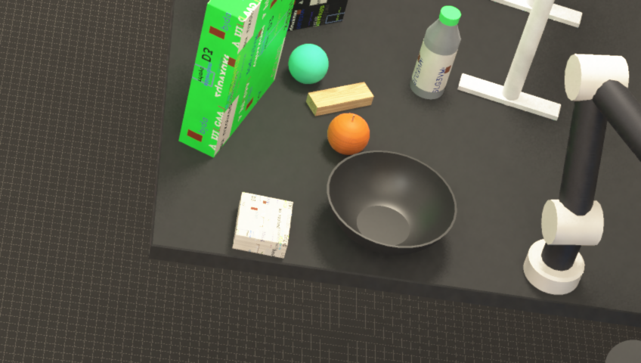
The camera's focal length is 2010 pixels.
[INFO] 3D distance between the box at x=262, y=224 and the block at x=339, y=98: 1.0 ft
[INFO] camera depth of the ball at x=308, y=63: 9.9 ft
[INFO] pixel x=78, y=235 distance from lens: 12.5 ft
[INFO] the block at x=339, y=98 z-depth: 9.9 ft
[INFO] the box at x=262, y=224 depth estimate: 9.1 ft
[INFO] pixel x=412, y=201 distance from viewpoint: 9.5 ft
[INFO] depth at pixel x=589, y=290: 9.4 ft
